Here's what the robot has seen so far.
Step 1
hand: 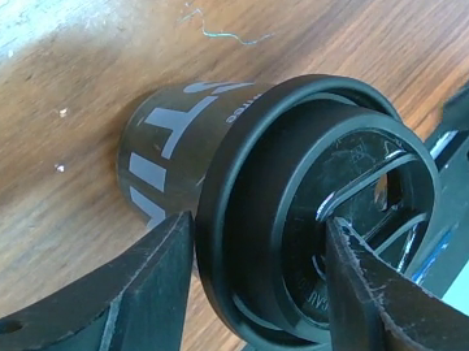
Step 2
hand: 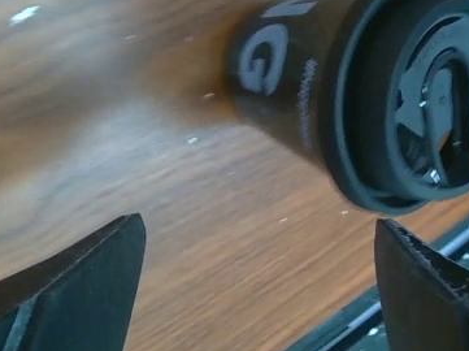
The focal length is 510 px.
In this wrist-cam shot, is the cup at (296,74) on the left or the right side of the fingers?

right

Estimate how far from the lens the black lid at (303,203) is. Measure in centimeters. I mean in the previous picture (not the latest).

14.1

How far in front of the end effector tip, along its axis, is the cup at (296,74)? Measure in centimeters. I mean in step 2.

5.9

